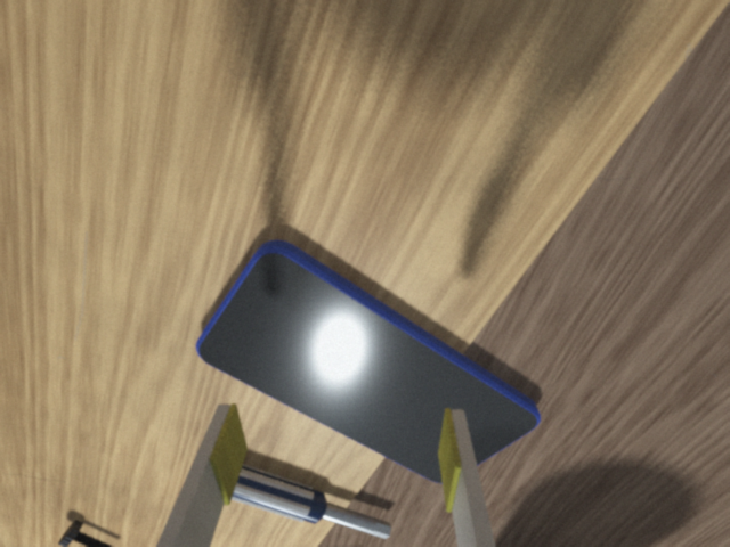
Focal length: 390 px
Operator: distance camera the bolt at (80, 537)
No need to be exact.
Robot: about 25cm
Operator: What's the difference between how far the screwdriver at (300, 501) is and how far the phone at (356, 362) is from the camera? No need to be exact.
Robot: about 5cm
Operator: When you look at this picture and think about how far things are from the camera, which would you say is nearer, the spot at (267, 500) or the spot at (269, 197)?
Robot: the spot at (269, 197)
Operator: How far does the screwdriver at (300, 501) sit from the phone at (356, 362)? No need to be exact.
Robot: about 10cm
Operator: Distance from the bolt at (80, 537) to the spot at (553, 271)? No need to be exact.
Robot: about 33cm
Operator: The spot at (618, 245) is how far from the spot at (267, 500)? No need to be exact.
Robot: about 20cm
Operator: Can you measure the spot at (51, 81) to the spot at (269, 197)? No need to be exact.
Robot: about 7cm
